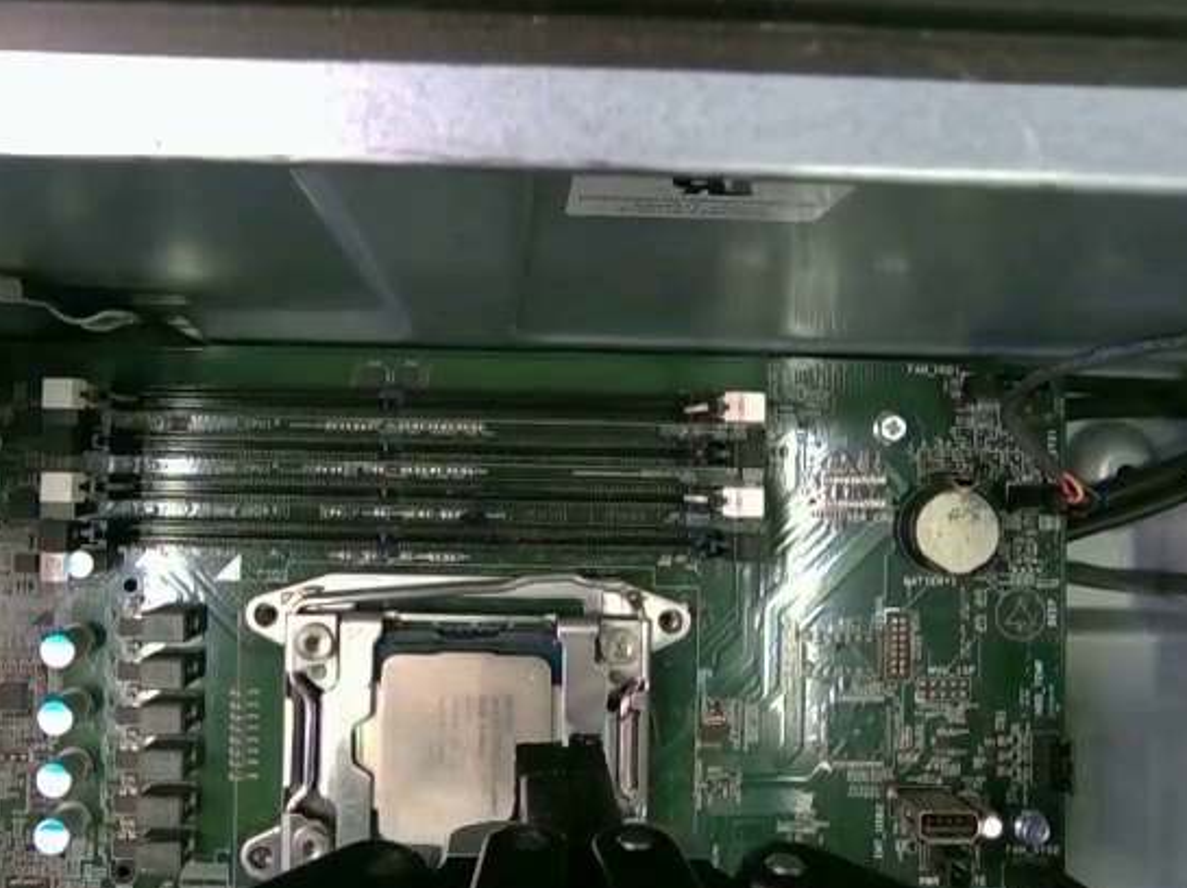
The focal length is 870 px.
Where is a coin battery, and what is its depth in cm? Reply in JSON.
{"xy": [957, 527], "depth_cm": 19.9}
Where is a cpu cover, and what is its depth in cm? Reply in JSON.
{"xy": [308, 721], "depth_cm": 19.5}
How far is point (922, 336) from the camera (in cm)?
18.1
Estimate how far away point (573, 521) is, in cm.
20.1
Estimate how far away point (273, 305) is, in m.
0.169
